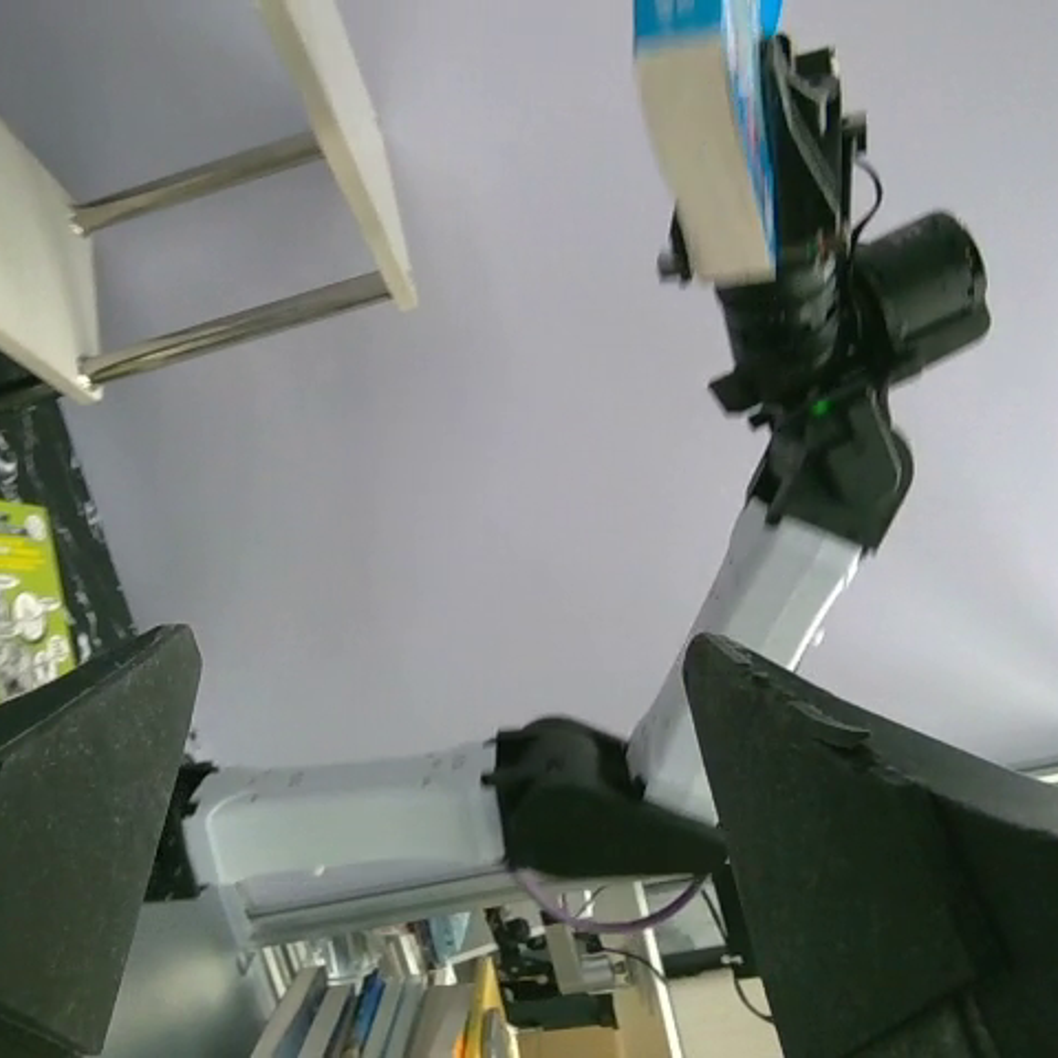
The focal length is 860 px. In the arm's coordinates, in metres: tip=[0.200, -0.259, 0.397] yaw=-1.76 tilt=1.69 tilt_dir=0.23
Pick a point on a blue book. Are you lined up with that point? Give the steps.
Blue book: at (695, 45)
Where the gripper would land, going straight down: left of the picture
Gap right in the picture: about -0.081 m (as if seen from straight overhead; perspective puts the point's pixel right of the landing spot)
Gap up in the picture: about 0.141 m
Picture right, in the arm's axes = (cos(yaw), sin(yaw)) = (cos(-1.76), sin(-1.76)) = (-0.188, -0.982)
Picture up, in the arm's axes = (-sin(yaw), cos(yaw)) = (0.982, -0.188)
Move = gap right * picture right + gap up * picture up = -0.081 * (-0.188, -0.982) + 0.141 * (0.982, -0.188) = (0.154, 0.053) m
Goal = tip + move = (0.200, -0.259) + (0.154, 0.053) = (0.354, -0.206) m
Length of the move = sqrt(0.154^2 + 0.053^2) = 0.163 m
Lined up (within 0.02 m)? 0.163 >= 0.02, so no
